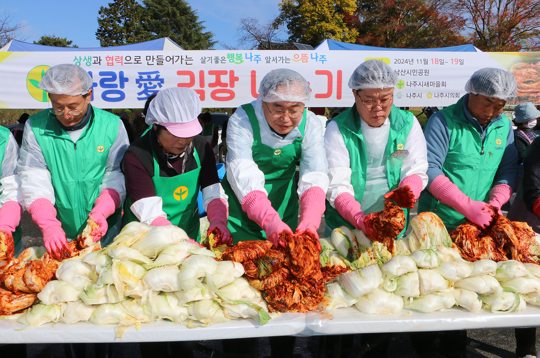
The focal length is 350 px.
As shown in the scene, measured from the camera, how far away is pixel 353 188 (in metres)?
2.54

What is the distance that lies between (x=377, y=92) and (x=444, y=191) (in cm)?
84

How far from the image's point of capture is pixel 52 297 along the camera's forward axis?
1.74m

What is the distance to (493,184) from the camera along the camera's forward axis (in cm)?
274

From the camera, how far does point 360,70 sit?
2340 mm

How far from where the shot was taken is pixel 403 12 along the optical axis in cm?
2425

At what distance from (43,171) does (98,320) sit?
1.23 metres

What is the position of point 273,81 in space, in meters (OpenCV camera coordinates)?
(0.02, -0.61, 2.18)

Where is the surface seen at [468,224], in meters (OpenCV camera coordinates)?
(1.31, 0.30, 2.29)

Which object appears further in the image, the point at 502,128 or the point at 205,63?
the point at 205,63

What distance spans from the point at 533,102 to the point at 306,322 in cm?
810

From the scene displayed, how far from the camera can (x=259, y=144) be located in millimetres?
2396

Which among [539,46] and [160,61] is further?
[539,46]

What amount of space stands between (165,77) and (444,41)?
21.5m

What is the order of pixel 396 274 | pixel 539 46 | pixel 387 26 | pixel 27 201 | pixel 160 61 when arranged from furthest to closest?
1. pixel 387 26
2. pixel 539 46
3. pixel 160 61
4. pixel 27 201
5. pixel 396 274

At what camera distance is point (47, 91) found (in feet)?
7.29

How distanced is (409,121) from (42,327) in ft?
8.30

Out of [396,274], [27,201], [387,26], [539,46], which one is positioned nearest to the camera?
[396,274]

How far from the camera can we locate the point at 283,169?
258 centimetres

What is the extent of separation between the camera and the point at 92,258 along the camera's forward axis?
6.07ft

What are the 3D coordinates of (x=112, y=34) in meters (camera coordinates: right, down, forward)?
(-15.41, -14.14, 34.03)

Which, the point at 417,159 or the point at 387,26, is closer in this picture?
the point at 417,159

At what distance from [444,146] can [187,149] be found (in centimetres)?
189
